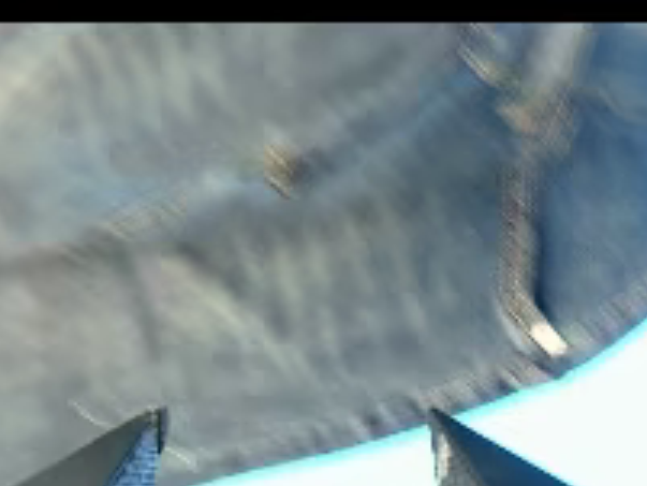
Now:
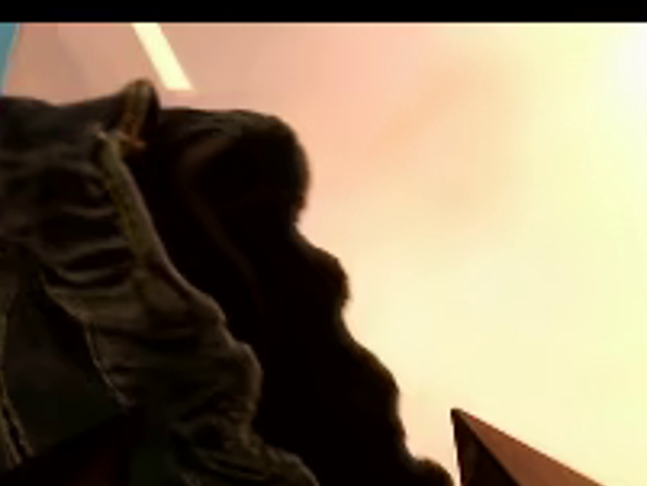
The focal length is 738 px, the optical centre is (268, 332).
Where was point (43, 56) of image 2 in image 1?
out of view
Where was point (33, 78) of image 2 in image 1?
out of view
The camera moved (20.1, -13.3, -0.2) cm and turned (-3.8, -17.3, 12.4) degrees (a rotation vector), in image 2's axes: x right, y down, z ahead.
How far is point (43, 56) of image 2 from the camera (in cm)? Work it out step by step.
In image 1: out of view, so can't triangulate
Estimated depth ~ 35.8 cm
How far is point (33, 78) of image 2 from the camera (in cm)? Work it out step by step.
In image 1: out of view, so can't triangulate
Estimated depth ~ 37.0 cm
